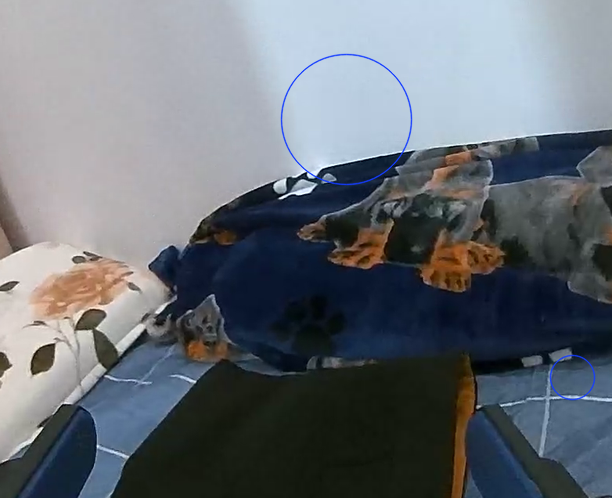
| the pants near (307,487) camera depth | 336 mm |
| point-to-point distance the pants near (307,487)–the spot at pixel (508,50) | 482 mm |
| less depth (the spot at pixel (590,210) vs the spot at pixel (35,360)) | the spot at pixel (590,210) |
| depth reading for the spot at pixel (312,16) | 546 mm |
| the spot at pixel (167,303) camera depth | 758 mm |
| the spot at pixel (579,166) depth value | 431 mm |
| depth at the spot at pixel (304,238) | 548 mm |
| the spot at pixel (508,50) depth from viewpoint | 474 mm |
